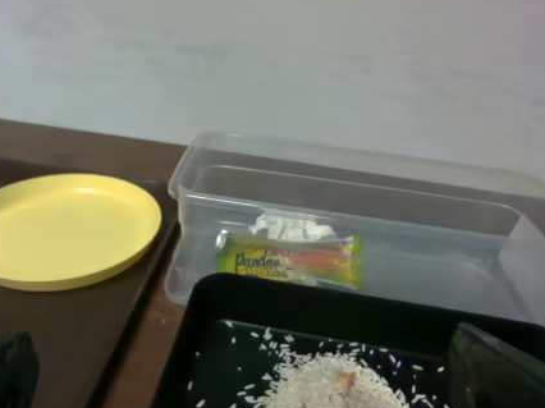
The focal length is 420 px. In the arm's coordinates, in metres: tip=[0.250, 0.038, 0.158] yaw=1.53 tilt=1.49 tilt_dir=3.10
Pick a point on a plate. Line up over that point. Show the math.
Plate: pixel (58, 229)
Where the gripper would land: below the picture
Offset right in the picture ≈ -0.164 m
Offset up in the picture ≈ 0.277 m
Picture right, in the arm's axes = (cos(yaw), sin(yaw)) = (cos(1.53), sin(1.53)) = (0.041, 0.999)
Picture up, in the arm's axes = (-sin(yaw), cos(yaw)) = (-0.999, 0.041)
Move = offset right × picture right + offset up × picture up = -0.164 × (0.041, 0.999) + 0.277 × (-0.999, 0.041) = (-0.283, -0.152) m
Target = tip + move = (0.250, 0.038) + (-0.283, -0.152) = (-0.033, -0.114) m
Distance to move = √((-0.283)² + (-0.152)²) = 0.321 m
Lined up already (within 0.02 m)? 0.321 ≥ 0.02, so no
